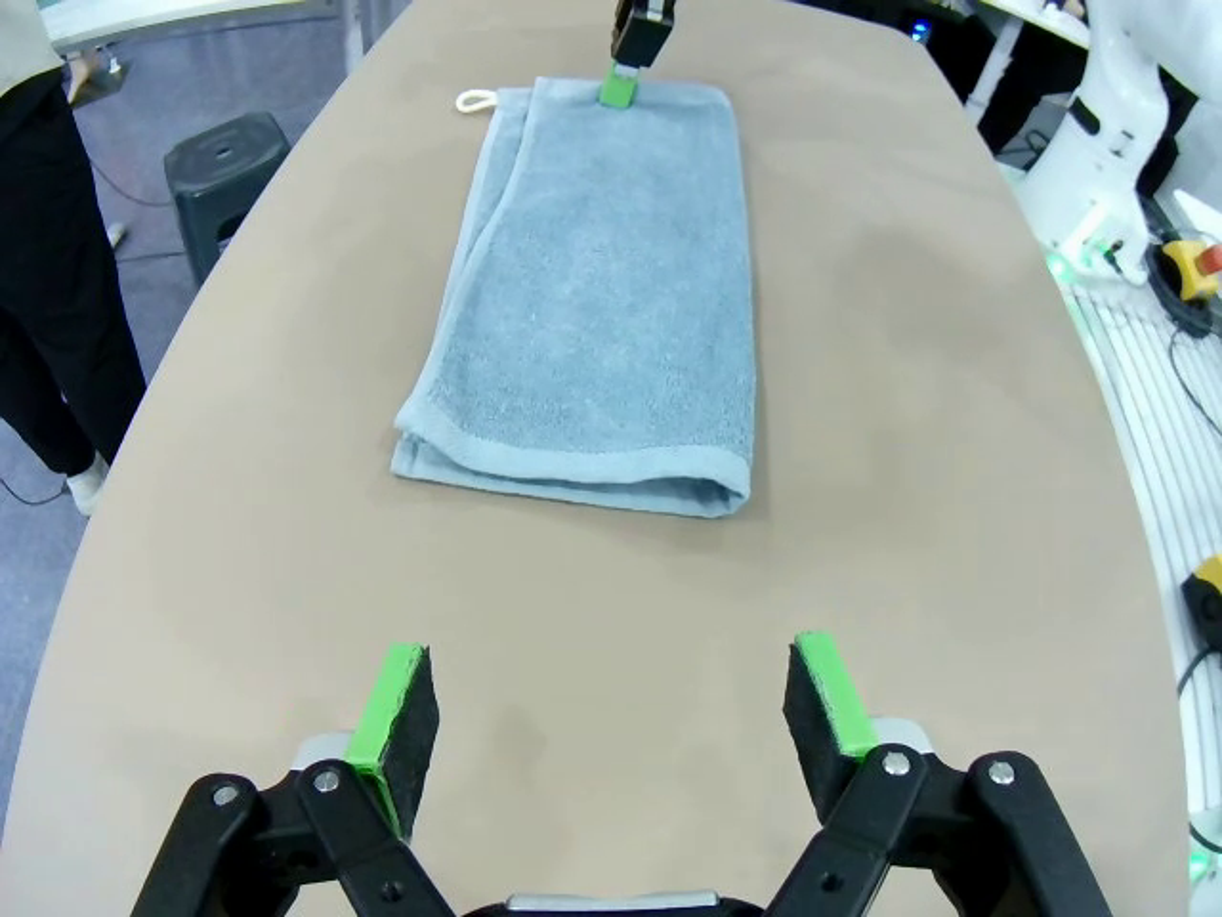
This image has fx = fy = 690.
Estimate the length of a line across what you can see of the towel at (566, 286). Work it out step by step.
Actual size ≈ 17.5 cm
Opposite edges: (448, 273), (750, 307)
Apparent size = √((750 − 448)² + (307 − 273)²) = 304 px
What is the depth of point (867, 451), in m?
0.346
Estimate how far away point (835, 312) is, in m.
0.398
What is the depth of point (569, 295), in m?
0.380
